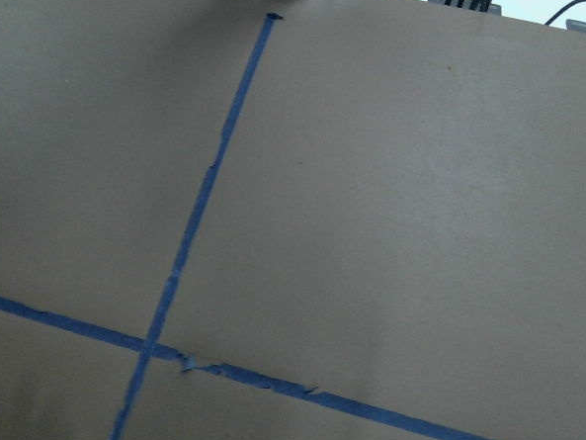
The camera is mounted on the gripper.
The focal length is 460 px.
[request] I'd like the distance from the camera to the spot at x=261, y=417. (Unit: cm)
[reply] 33.7 cm
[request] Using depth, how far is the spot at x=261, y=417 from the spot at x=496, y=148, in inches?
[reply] 12.0 in
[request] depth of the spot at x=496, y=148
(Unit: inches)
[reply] 16.3 in
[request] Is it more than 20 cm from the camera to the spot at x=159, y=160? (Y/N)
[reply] Y
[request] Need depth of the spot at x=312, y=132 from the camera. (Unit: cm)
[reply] 42.3 cm
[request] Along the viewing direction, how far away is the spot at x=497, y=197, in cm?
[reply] 39.9 cm
